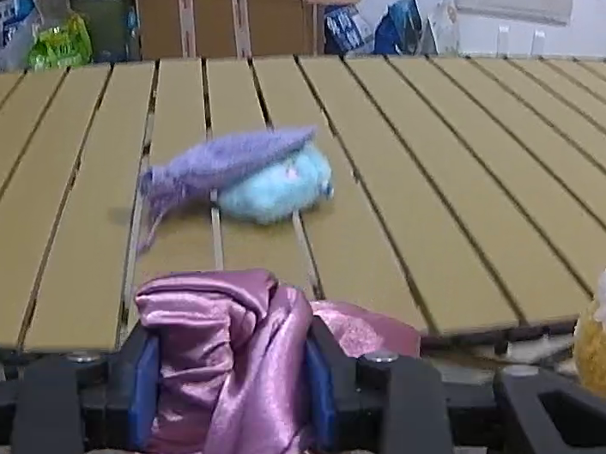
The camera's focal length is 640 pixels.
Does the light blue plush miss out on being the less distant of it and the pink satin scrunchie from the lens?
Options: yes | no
yes
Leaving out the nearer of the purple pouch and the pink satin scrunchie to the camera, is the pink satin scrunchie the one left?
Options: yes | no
no
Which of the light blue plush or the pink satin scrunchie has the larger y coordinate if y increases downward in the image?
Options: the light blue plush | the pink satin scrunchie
the pink satin scrunchie
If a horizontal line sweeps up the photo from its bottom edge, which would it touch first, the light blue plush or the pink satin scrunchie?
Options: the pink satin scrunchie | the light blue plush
the pink satin scrunchie
